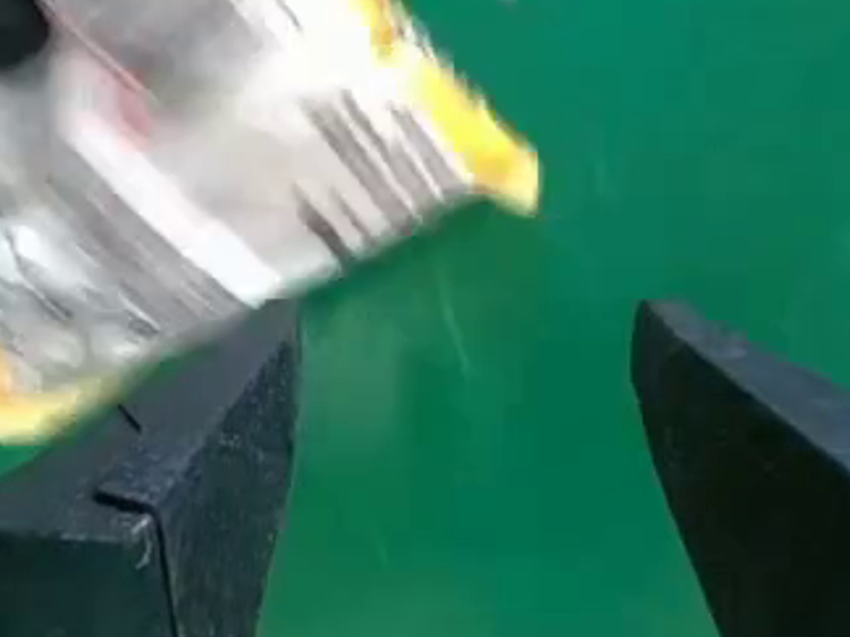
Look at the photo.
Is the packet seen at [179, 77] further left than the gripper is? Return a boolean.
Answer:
True
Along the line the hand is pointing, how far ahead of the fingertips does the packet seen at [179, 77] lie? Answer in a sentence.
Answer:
The along-axis distance from the fingertips to the packet seen at [179, 77] works out to 3.1 cm.
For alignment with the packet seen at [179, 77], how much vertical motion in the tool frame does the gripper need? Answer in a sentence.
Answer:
The up/down move of the end effector in its own frame that lines it up with the packet seen at [179, 77] is 2.8 cm up.
